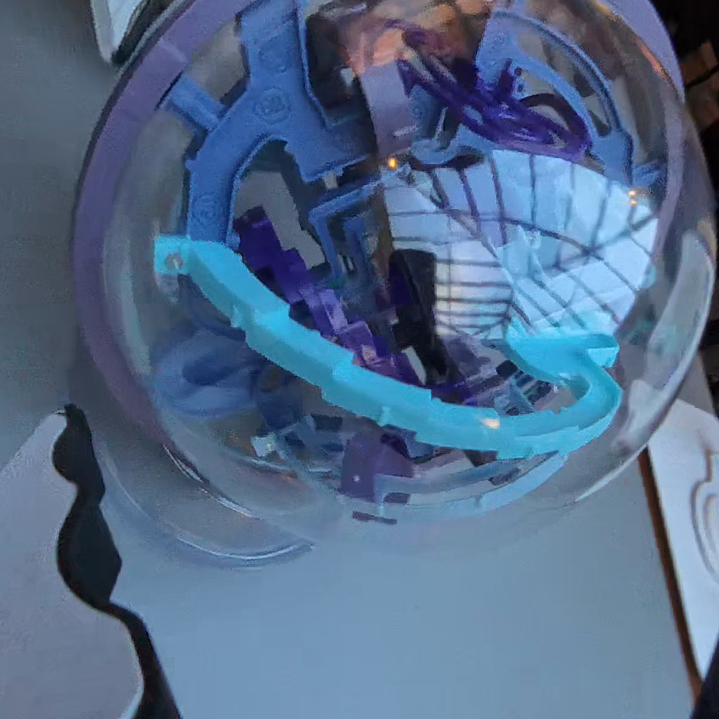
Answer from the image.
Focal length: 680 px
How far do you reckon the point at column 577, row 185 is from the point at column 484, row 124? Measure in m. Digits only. 0.023
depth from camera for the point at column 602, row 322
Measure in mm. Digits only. 144
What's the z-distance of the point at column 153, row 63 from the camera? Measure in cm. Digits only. 14.0
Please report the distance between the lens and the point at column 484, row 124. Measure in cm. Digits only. 14.1
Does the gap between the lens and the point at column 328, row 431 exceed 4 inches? yes
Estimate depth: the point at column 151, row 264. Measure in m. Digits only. 0.151
